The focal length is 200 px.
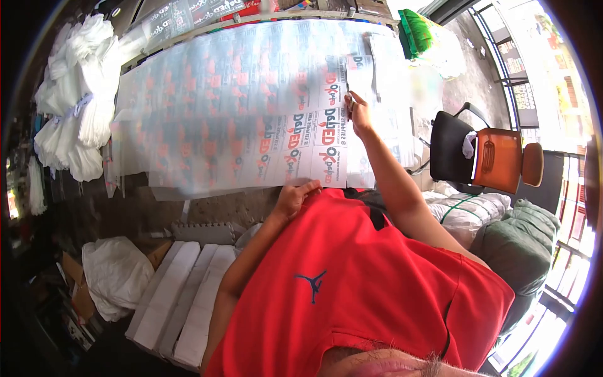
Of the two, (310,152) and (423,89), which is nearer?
(310,152)

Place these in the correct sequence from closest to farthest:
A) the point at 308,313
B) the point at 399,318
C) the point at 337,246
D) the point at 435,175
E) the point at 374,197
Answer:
the point at 399,318 < the point at 308,313 < the point at 337,246 < the point at 374,197 < the point at 435,175

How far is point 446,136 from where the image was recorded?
1.05 meters

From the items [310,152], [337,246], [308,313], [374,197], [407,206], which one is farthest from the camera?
[374,197]

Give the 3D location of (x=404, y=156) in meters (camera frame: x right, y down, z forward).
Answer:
(0.375, -0.103, 0.641)

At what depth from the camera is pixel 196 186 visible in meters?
0.58

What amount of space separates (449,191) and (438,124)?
2.171 feet

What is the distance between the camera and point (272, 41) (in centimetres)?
54.8

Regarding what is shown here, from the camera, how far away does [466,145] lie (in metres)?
1.03

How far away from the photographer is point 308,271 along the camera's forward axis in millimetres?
253

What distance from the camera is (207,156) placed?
1.930 ft

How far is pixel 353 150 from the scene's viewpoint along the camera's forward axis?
2.105ft

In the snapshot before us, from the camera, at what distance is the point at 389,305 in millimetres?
156

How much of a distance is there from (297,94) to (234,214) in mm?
1113

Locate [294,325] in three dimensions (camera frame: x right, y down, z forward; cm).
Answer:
(-0.9, 15.8, 17.7)

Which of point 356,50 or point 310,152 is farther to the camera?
point 356,50

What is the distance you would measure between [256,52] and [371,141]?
494 millimetres

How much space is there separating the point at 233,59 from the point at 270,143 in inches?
13.81

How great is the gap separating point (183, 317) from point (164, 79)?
116.0 cm

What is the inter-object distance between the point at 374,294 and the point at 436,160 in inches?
51.27

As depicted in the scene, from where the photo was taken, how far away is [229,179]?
57.9 cm

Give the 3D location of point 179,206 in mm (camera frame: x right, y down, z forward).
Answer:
(-1005, 182, 1361)

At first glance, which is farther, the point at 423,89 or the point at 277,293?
the point at 423,89
